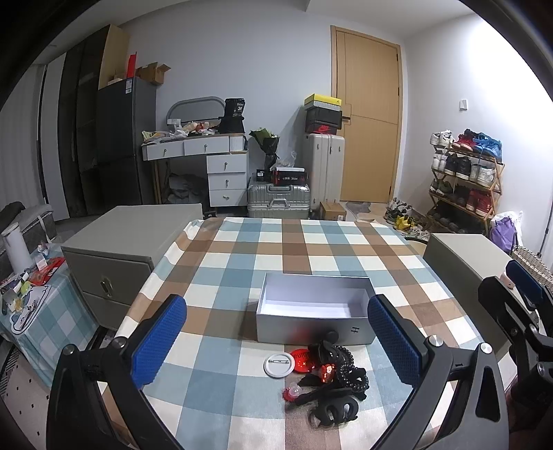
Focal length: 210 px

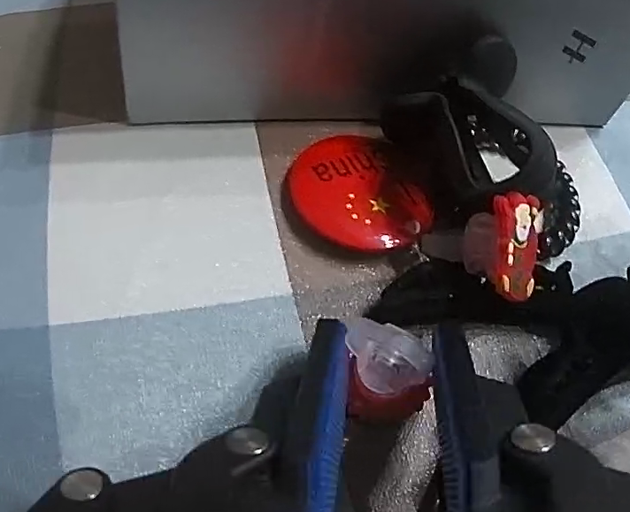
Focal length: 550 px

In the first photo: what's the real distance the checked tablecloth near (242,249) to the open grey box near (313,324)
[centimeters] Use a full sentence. Going straight from the checked tablecloth near (242,249) to the open grey box near (313,324) covers 31.2 cm.
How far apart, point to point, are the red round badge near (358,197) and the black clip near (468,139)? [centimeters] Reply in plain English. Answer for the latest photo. Straight-line distance, the red round badge near (358,197) to the black clip near (468,139): 3.4 cm.
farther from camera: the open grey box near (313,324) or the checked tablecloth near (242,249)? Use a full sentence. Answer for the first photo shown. Measured from the camera, the farther of the open grey box near (313,324) and the checked tablecloth near (242,249) is the checked tablecloth.
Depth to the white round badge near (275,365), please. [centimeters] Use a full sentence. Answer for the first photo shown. The white round badge near (275,365) is at a depth of 25.2 cm.
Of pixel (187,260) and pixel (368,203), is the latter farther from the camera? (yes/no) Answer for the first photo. yes
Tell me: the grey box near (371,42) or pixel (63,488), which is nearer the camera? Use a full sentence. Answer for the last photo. Between the grey box near (371,42) and pixel (63,488), the one closer to the camera is pixel (63,488).
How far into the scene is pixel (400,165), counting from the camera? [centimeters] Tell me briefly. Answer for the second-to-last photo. The depth of pixel (400,165) is 216.3 cm.
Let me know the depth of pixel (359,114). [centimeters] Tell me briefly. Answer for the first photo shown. Measured from the camera, pixel (359,114) is 191.6 cm away.
